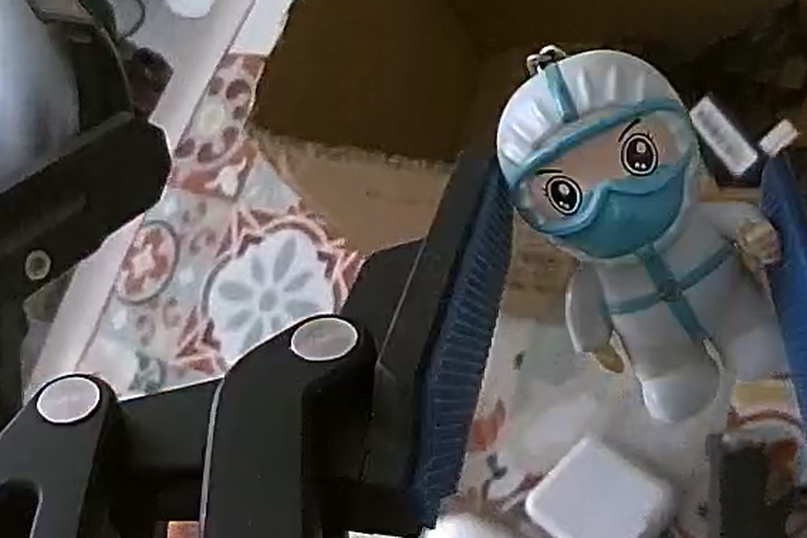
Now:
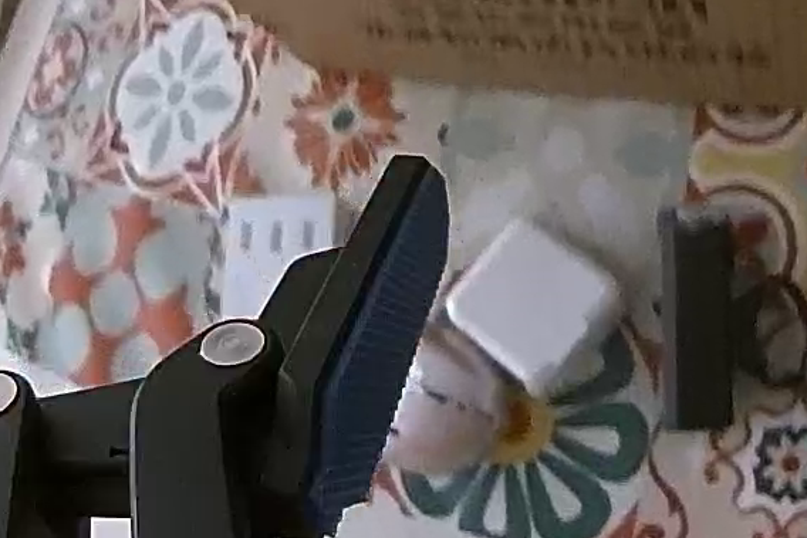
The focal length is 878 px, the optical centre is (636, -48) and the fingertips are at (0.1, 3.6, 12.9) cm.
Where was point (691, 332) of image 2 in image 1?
[731, 529]
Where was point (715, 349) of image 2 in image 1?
out of view
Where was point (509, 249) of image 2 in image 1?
[578, 460]
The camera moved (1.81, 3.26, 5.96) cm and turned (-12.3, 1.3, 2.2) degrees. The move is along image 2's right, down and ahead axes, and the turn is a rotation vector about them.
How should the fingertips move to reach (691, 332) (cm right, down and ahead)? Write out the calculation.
In image 1: (731, 529)
Lens distortion: too large to triangulate
Depth by eye: about 23.9 cm
Right of the camera: about 1.6 cm
Down from the camera: about 11.1 cm
From the fingertips = (right, down, depth) - fingertips = (1.6, 11.1, 23.9) - (0.1, 3.6, 12.9) = (1.5, 7.5, 11.0) cm
Between the fingers? no
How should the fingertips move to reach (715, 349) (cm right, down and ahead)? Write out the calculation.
In image 1: out of view, so can't triangulate
Depth by eye: about 23.6 cm
Right of the camera: about 2.3 cm
Down from the camera: about 11.5 cm
From the fingertips = (right, down, depth) - fingertips = (2.3, 11.5, 23.6) - (0.1, 3.6, 12.9) = (2.2, 7.9, 10.7) cm
Between the fingers? no
